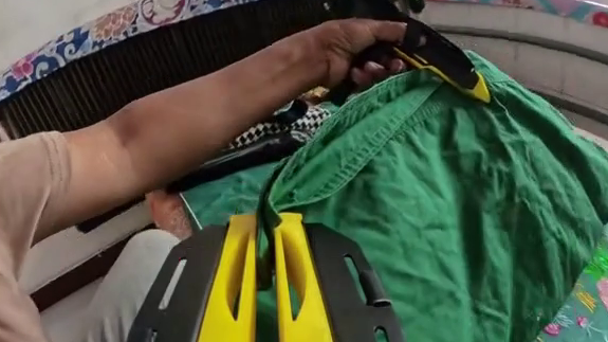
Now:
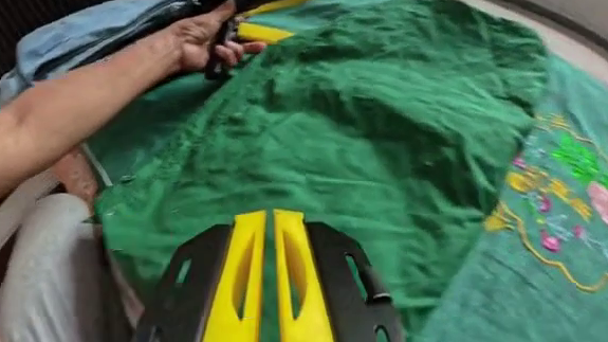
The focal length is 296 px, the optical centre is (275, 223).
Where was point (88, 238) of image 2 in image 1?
hidden
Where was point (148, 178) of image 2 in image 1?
hidden
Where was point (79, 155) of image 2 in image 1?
[179, 209]
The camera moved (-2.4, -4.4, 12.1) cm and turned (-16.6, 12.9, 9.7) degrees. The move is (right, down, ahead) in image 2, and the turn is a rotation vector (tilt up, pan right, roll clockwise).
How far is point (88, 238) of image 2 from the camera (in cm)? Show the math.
Same point in image 1: hidden, so can't triangulate
Depth by eye ≈ 40.6 cm
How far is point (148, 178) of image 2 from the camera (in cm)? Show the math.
Same point in image 1: hidden, so can't triangulate
Depth by eye ≈ 43.0 cm
